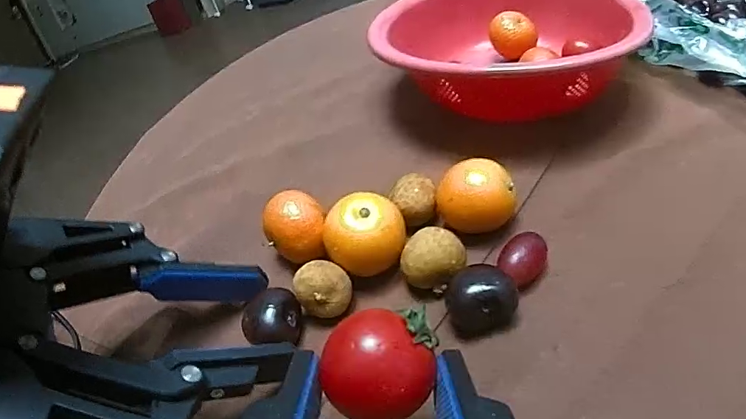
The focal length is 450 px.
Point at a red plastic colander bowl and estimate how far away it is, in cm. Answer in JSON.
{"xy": [433, 32], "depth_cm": 32.9}
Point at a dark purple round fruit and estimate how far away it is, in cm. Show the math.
Pixel: (523, 258)
Endpoints: (508, 240), (541, 273)
Size in pixels = √((541 - 508)² + (273 - 240)²) = 47 px
Real size ≈ 2.0 cm
Depth = focal length × real size / size in pixels = 450 × 2.0 / 47 = 19.1 cm
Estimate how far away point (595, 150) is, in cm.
23.5
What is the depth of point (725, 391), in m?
0.130
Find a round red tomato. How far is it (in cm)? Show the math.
Pixel: (375, 370)
Endpoints: (318, 368), (435, 365)
Size in pixels = √((435 - 318)² + (368 - 365)²) = 117 px
Real size ≈ 3.0 cm
Depth = focal length × real size / size in pixels = 450 × 3.0 / 117 = 11.5 cm
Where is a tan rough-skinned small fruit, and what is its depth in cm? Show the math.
Pixel: (322, 288)
Endpoints: (293, 289), (351, 289)
Size in pixels = 351 - 293 = 58 px
Real size ≈ 2.5 cm
Depth = focal length × real size / size in pixels = 450 × 2.5 / 58 = 19.4 cm
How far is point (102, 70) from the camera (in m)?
2.823
